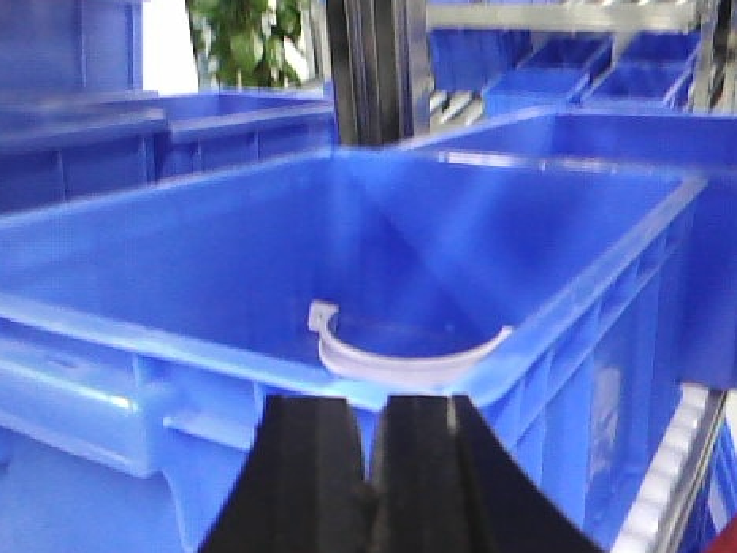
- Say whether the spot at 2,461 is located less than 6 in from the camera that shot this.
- nope
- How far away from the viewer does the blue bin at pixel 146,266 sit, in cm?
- Roughly 51.3 cm.
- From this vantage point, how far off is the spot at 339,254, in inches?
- Roughly 27.4 in from the viewpoint.
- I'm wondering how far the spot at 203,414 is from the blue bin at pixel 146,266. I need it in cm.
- 28.1 cm
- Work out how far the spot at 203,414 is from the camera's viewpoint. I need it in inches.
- It's 10.0 in away.
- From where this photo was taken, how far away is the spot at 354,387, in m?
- Roughly 0.228 m.
